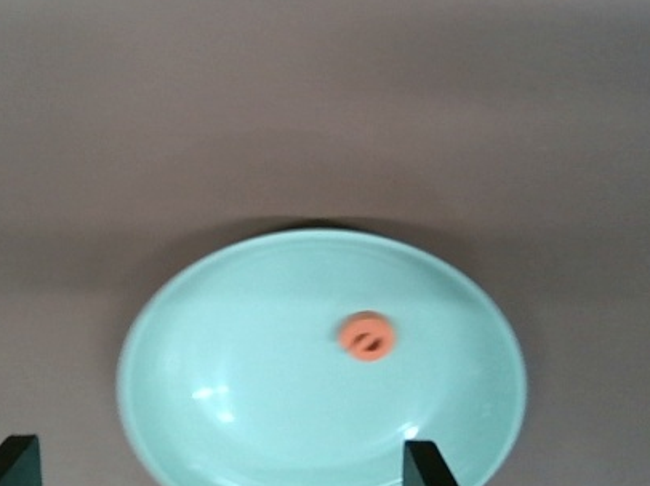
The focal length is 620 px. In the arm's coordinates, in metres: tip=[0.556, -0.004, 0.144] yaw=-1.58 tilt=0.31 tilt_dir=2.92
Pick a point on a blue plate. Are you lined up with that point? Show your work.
Blue plate: at (276, 432)
Where the gripper would land: (259, 244)
Error right in the picture ≈ 0.006 m
Error up in the picture ≈ -0.123 m
Picture right, in the arm's axes = (cos(yaw), sin(yaw)) = (cos(-1.58), sin(-1.58)) = (-0.009, -1.000)
Picture up, in the arm's axes = (-sin(yaw), cos(yaw)) = (1.000, -0.009)
Move = error right × picture right + error up × picture up = 0.006 × (-0.009, -1.000) + (-0.123) × (1.000, -0.009) = (-0.123, -0.005) m
New position = tip + move = (0.556, -0.004) + (-0.123, -0.005) = (0.433, -0.009) m
Distance to move = √((-0.123)² + (-0.005)²) = 0.123 m
Lined up (within 0.02 m)? 0.123 ≥ 0.02, so no
